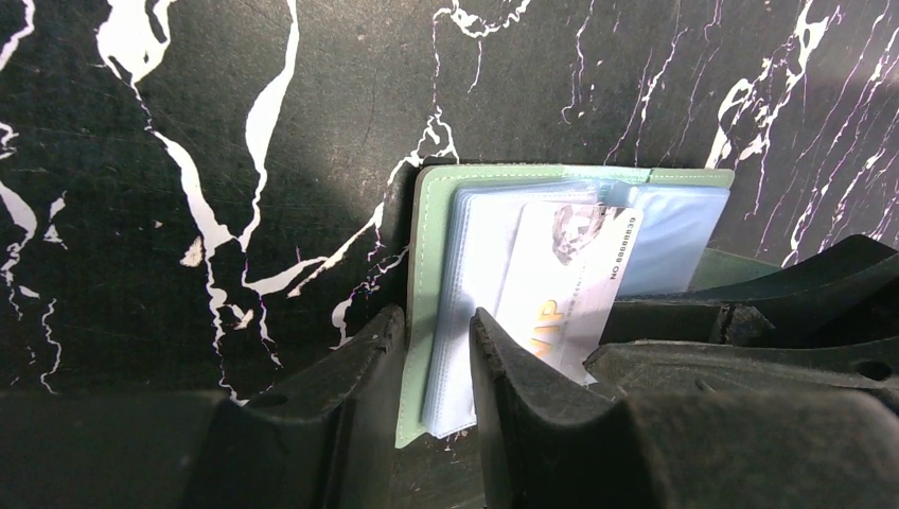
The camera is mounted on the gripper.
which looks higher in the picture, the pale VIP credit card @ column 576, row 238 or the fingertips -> the pale VIP credit card @ column 576, row 238
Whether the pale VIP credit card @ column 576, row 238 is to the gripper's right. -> yes
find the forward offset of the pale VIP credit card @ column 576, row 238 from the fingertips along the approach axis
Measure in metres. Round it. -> 0.03 metres
